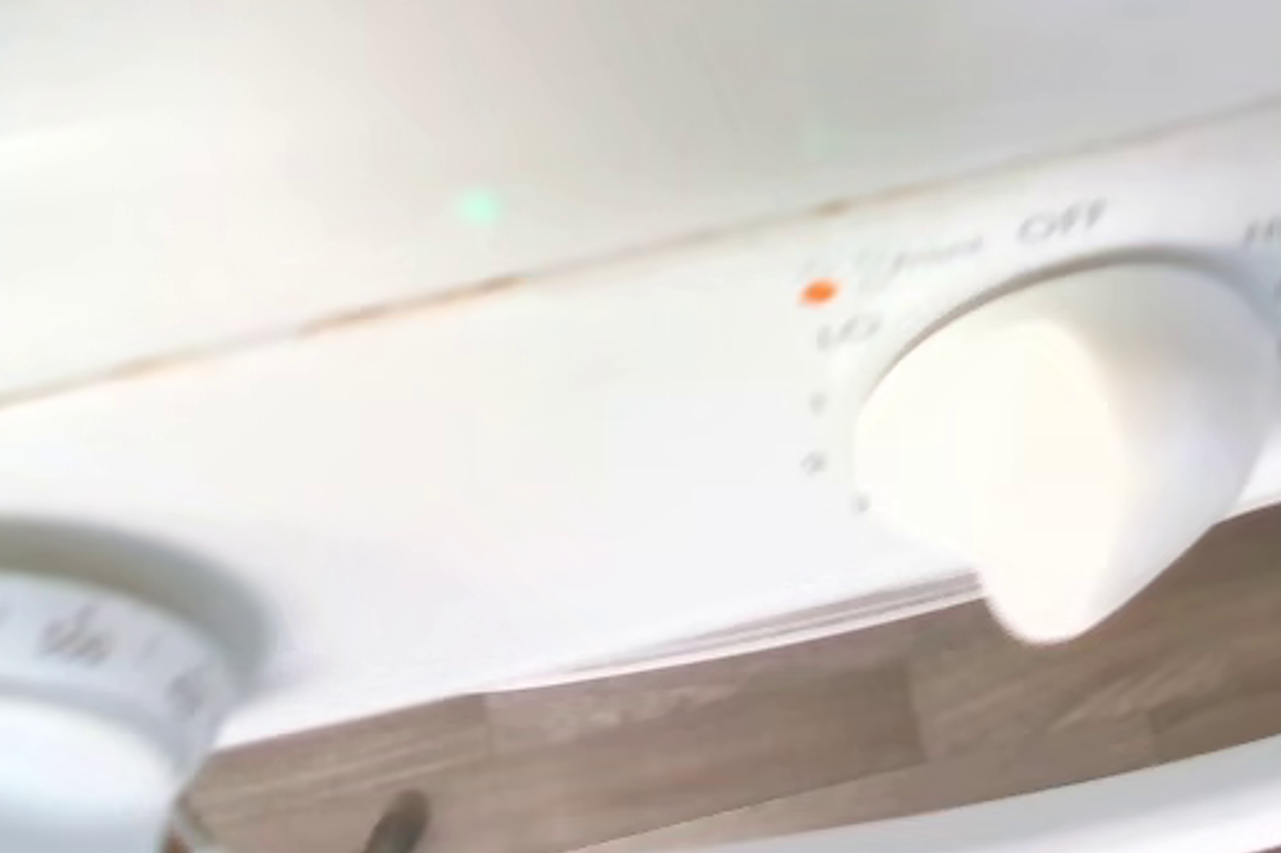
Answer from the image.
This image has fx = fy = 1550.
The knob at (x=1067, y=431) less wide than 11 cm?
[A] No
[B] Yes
B
